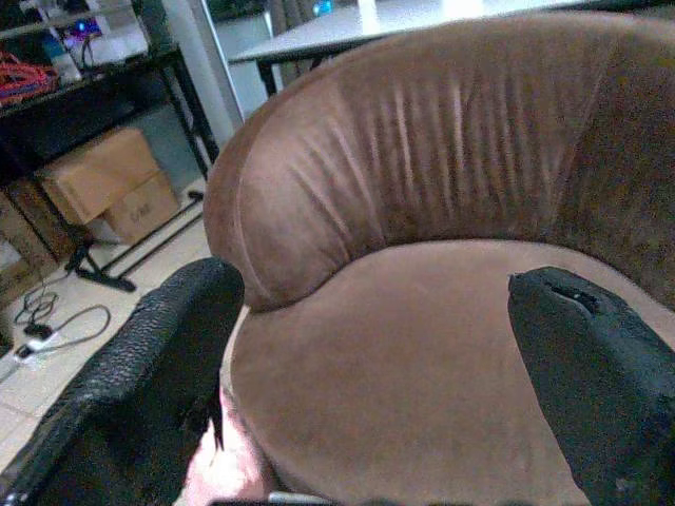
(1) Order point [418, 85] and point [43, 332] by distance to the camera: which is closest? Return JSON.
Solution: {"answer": "point [418, 85]"}
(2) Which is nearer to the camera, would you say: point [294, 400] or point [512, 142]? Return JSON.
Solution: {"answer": "point [294, 400]"}
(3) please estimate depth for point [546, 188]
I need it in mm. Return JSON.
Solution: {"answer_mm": 700}
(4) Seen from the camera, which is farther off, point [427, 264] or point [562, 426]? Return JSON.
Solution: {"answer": "point [427, 264]"}
